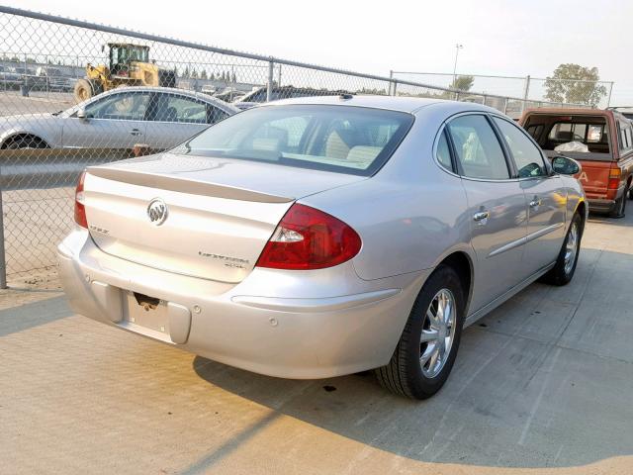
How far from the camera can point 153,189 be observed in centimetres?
277

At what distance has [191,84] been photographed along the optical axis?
24.2 feet

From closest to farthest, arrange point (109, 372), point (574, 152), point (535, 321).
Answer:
point (109, 372), point (535, 321), point (574, 152)

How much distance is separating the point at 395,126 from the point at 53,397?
2.33 metres

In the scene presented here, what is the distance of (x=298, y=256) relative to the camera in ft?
8.03

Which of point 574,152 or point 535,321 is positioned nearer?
point 535,321

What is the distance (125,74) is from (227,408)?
786cm

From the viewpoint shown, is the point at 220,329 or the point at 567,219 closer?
the point at 220,329

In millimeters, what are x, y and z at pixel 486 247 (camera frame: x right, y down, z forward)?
(1025, 63, 3553)

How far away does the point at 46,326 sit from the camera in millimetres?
3936

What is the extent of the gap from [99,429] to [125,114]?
6.41m

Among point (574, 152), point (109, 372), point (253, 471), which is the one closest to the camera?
point (253, 471)

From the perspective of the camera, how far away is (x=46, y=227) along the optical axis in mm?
6410

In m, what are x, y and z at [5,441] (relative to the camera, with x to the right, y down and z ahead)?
(-1.40, 0.92, 2.65)

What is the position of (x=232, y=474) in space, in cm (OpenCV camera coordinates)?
(-36, 101, 251)

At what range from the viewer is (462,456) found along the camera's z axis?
2727 millimetres

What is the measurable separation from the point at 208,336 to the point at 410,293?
3.22 ft

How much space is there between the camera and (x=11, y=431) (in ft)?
8.94

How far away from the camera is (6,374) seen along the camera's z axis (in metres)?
3.26

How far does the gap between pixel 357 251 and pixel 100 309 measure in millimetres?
1333

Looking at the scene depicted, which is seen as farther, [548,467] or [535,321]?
[535,321]

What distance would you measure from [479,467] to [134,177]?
211 cm

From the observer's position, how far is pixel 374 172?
2908 mm
